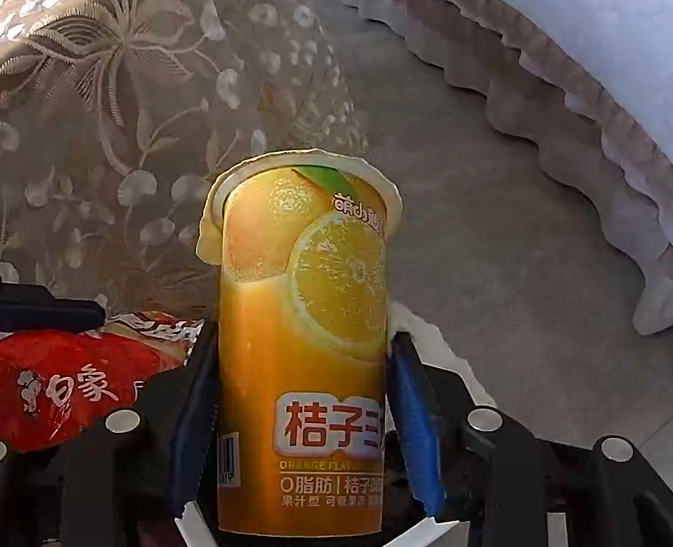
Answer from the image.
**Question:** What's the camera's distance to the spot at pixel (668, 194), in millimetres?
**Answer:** 444 mm

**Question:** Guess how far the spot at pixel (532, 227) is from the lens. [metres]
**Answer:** 0.726 m

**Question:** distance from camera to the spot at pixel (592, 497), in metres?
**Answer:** 0.064 m

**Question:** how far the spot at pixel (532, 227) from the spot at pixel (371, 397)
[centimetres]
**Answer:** 71.7 cm

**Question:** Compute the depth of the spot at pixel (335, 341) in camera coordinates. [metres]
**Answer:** 0.095 m

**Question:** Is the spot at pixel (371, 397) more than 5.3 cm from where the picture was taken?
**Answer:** yep

